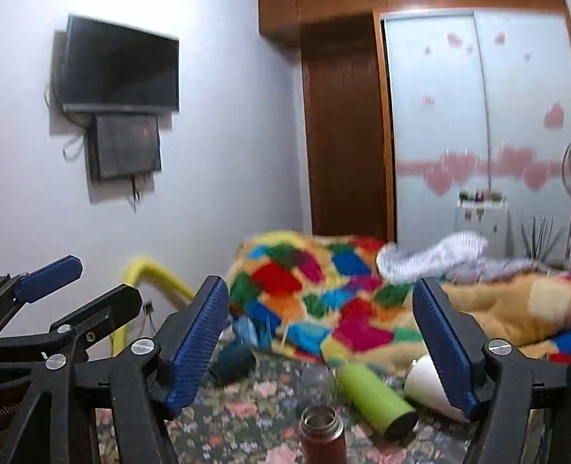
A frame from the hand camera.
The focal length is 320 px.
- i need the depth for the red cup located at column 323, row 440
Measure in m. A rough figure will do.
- 0.3 m
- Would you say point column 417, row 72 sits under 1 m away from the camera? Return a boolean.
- false
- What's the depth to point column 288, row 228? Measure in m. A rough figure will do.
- 3.1 m
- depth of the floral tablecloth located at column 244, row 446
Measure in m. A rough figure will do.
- 0.5 m
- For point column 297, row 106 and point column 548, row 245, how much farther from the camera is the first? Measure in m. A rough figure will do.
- 1.4 m
